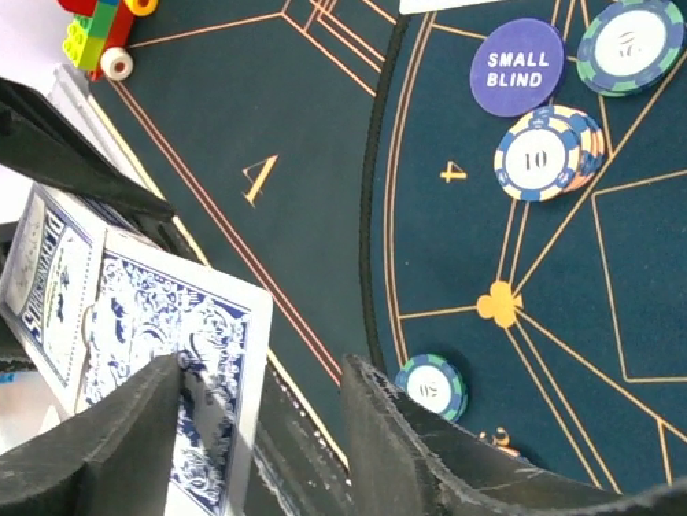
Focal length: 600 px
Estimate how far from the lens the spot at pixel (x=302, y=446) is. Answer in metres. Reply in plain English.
0.424 meters or so.
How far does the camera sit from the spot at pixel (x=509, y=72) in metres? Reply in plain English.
Estimated at 0.319 meters.
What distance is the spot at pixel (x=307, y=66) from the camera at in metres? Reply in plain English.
0.413 meters.
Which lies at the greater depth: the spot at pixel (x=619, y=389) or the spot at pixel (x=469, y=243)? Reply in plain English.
It's the spot at pixel (x=469, y=243).
